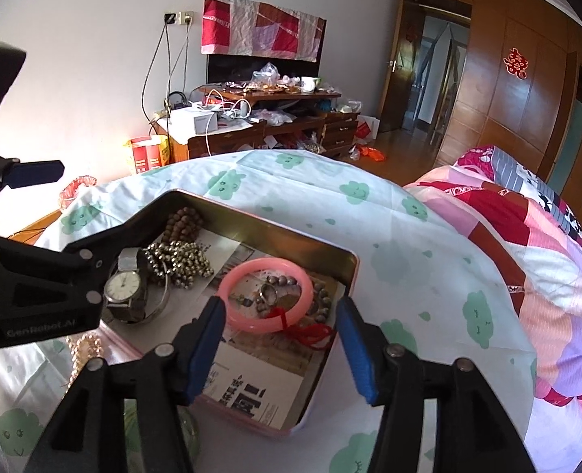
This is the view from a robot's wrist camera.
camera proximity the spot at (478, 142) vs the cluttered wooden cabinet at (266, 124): the cluttered wooden cabinet at (266, 124)
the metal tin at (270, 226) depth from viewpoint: 0.22 metres
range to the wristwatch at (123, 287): 0.15 metres
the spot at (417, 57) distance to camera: 2.66 metres
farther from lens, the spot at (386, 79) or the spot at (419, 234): the spot at (386, 79)
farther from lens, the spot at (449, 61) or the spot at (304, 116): the spot at (449, 61)
